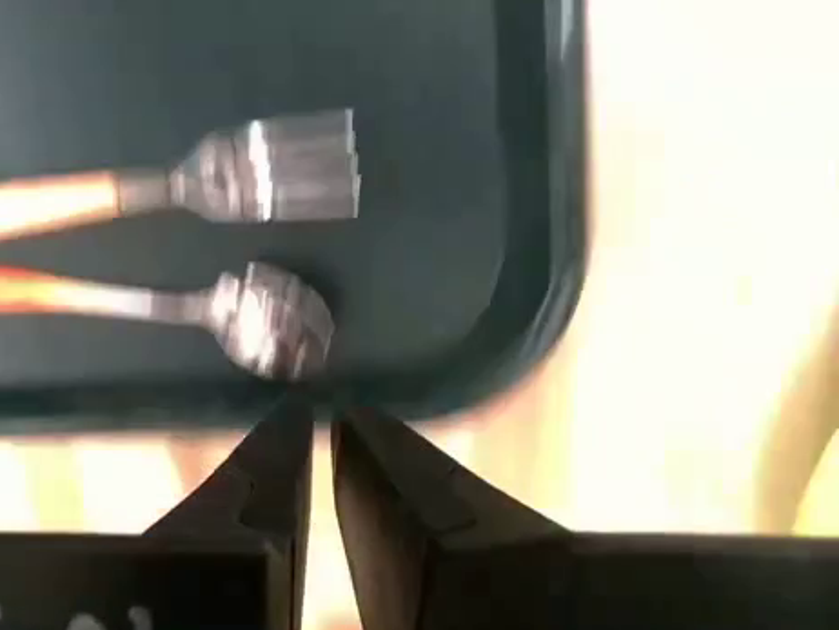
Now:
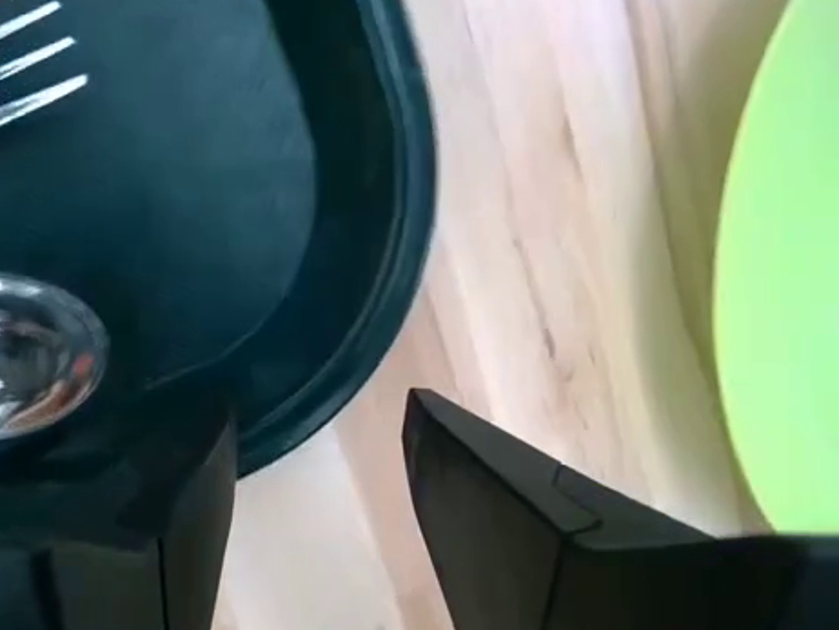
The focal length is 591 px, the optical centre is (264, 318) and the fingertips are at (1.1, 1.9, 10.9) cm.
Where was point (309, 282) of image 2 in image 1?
[475, 343]
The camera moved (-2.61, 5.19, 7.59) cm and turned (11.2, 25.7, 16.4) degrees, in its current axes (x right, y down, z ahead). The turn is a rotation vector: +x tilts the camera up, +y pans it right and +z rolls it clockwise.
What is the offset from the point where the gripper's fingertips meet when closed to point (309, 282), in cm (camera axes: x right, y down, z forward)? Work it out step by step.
In image 1: (475, 343)
Lens distortion: small
Corrected for the turn = (475, 343) rotated by (-11.2, -25.7, -16.4) degrees = (220, 435)
Parallax in y = 435 - 282 = 153 px
Pixels from centre = 435 - 318 = 117 px
Depth = (focal length · move down - pixels from centre · move ahead) / parallax = (591 · 5.19 - 117 · 7.59) / 153 = (3067.29 - 888.03) / 153 = 2179.26 / 153 = 14.2 cm
Right of the camera = (x - centre x) · depth / focal length = (309 - 264) · 14.2 / 591 = 1.1 cm
Down from the camera = (y - centre y) · depth / focal length = (282 - 318) · 14.2 / 591 = -0.9 cm
From the fingertips = (right, down, depth) - fingertips = (1.1, -0.9, 14.2) - (1.1, 1.9, 10.9) = (0.0, -2.8, 3.3) cm
Would closing now pinch that exact spot? no
